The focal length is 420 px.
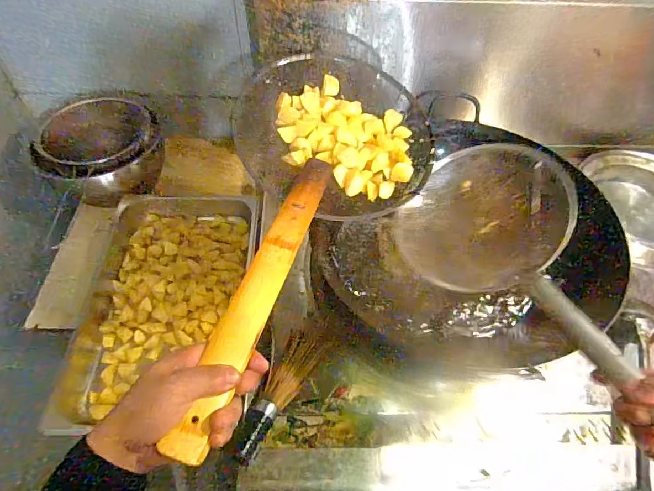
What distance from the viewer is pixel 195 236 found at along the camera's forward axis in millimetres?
987

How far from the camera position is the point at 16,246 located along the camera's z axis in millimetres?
844

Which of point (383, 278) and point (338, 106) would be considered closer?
point (338, 106)

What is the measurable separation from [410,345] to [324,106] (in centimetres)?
45.1

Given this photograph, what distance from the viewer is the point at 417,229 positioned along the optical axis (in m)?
0.789

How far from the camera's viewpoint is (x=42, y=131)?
3.020 feet

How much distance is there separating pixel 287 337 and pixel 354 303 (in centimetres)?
14.3

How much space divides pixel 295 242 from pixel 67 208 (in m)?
0.749

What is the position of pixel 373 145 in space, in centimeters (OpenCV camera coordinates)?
(7.0, -15.0, 62.2)

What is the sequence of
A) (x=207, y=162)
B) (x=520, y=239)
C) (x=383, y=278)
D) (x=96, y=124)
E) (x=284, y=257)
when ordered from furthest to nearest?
(x=207, y=162)
(x=96, y=124)
(x=383, y=278)
(x=520, y=239)
(x=284, y=257)

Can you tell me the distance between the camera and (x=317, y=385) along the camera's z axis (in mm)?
770

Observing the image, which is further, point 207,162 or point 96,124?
point 207,162

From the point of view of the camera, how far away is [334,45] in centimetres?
88.3

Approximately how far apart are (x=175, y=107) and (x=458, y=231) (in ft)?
2.612

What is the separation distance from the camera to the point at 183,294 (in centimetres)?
86.9

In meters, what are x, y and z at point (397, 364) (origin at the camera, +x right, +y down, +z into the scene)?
(0.132, 0.222, 0.777)

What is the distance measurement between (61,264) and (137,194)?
0.813 feet

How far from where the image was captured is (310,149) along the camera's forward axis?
608 mm

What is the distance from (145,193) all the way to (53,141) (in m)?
0.225

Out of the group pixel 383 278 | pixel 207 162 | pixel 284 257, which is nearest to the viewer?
pixel 284 257

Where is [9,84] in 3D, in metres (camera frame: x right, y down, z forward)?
(-0.637, -0.322, 0.835)

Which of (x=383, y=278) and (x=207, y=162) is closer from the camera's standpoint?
(x=383, y=278)

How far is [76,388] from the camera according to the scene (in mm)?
786
